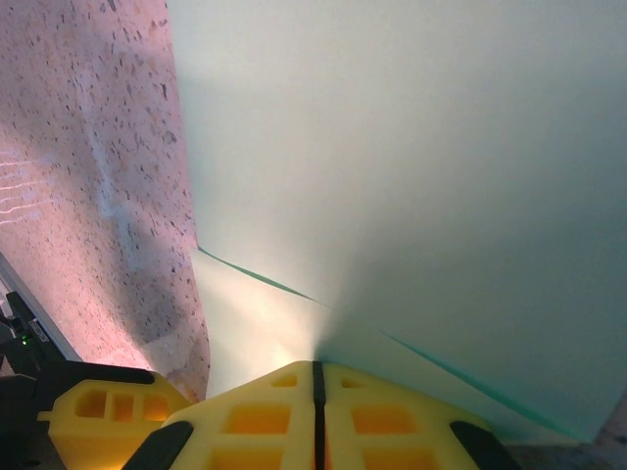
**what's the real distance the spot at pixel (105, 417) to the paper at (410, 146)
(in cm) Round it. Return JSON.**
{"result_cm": 14}

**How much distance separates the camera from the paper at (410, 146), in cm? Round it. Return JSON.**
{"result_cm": 6}

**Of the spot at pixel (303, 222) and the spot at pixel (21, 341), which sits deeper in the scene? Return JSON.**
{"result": "spot at pixel (21, 341)"}

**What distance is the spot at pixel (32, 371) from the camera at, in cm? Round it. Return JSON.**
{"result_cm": 38}

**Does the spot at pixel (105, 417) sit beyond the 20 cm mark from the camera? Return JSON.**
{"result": false}

